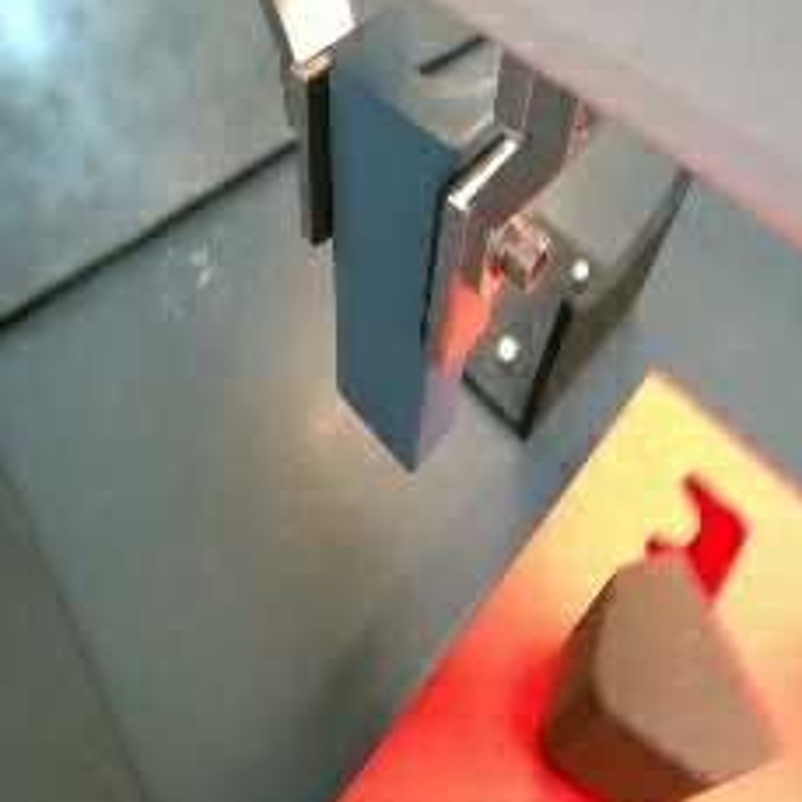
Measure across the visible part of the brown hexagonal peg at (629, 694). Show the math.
True size: about 5.2 cm
Edge pixels: (544, 733), (726, 651)
Size in pixels = sqrt((726 - 544)^2 + (733 - 651)^2) = 200 px
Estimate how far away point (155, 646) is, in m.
0.226
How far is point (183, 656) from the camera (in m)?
0.225
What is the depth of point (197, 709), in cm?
21.6
